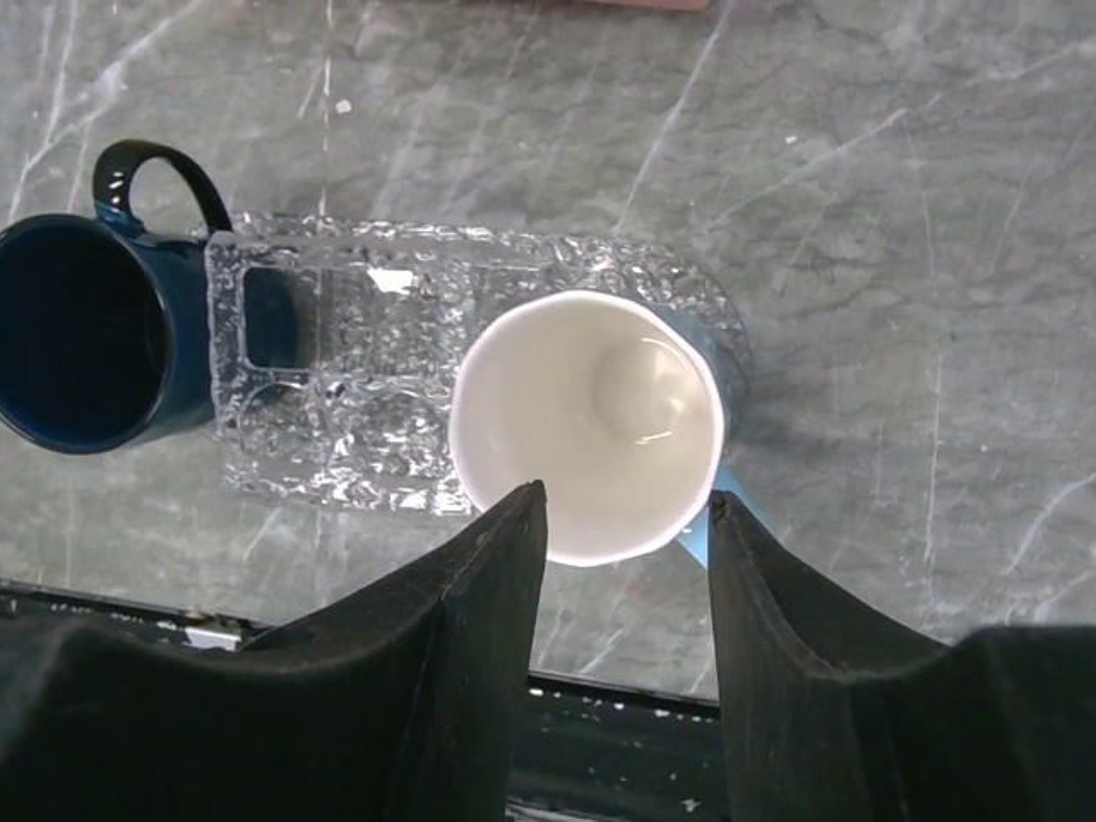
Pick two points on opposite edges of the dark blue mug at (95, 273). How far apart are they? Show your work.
True size ≈ 11.4 cm
Edge pixels: (77, 452), (108, 147)
Size in pixels = √((108 - 77)² + (452 - 147)²) = 307 px
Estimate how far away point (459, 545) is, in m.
0.109
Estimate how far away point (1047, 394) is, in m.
0.306
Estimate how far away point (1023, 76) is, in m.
0.292
